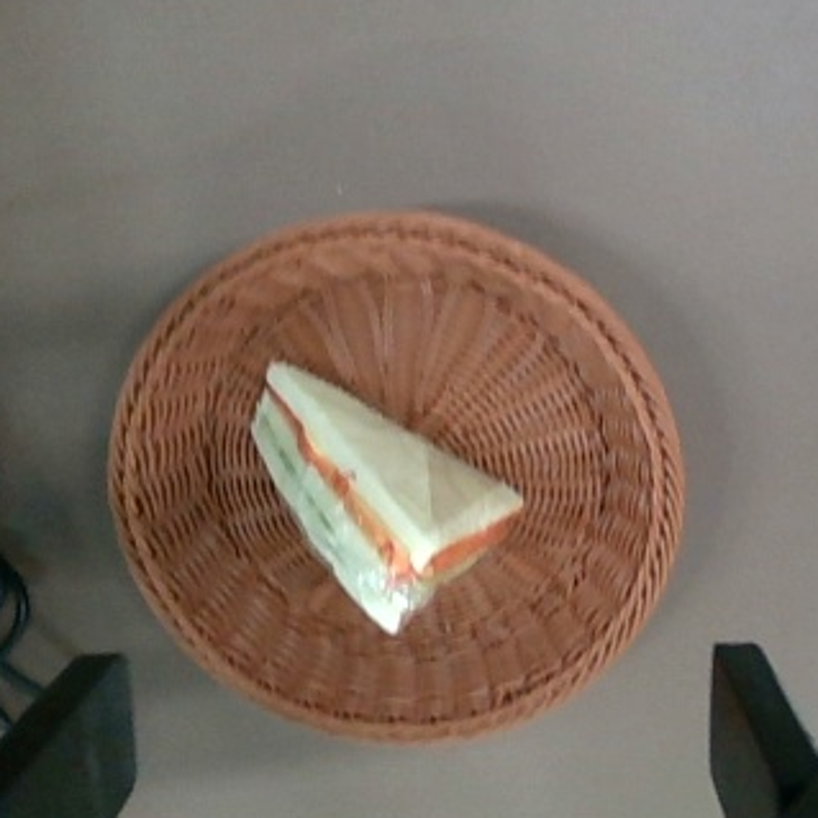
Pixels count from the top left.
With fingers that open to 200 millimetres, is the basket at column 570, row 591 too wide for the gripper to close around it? Yes.
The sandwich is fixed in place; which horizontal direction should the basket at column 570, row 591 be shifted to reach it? Left.
